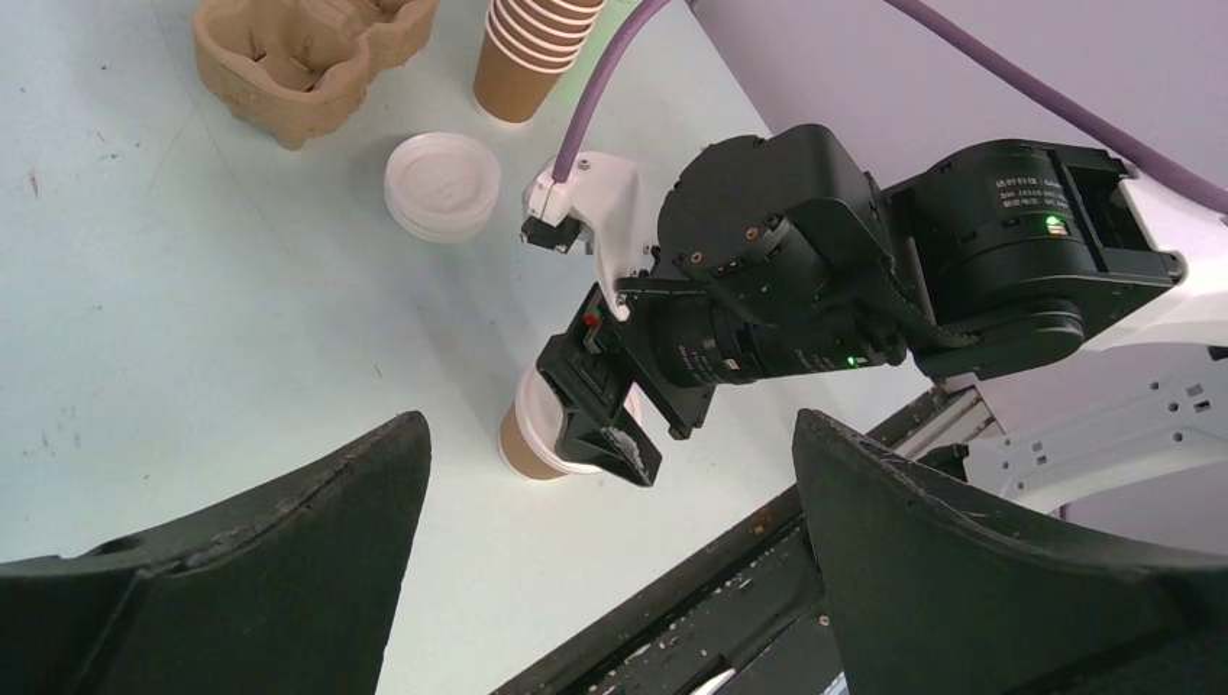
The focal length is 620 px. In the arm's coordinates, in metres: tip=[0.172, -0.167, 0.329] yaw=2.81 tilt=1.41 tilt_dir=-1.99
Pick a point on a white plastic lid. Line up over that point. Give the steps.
White plastic lid: at (440, 174)
Going straight down, the gripper lands at: (387, 593)
Gap right in the image ~ -0.017 m, after correcting for the viewing angle (in raw pixels, the point is right of the landing spot)
Gap up in the image ~ 0.331 m
Image right, in the arm's axes = (cos(yaw), sin(yaw)) = (cos(2.81), sin(2.81)) = (-0.946, 0.326)
Image up, in the arm's axes = (-sin(yaw), cos(yaw)) = (-0.326, -0.946)
Move = gap right * image right + gap up * image up = -0.017 * (-0.946, 0.326) + 0.331 * (-0.326, -0.946) = (-0.092, -0.319) m
Target = tip + move = (0.172, -0.167) + (-0.092, -0.319) = (0.080, -0.486) m
Distance to move = sqrt((-0.092)**2 + (-0.319)**2) = 0.332 m
Already lined up (within 0.02 m)? 0.332 >= 0.02, so no
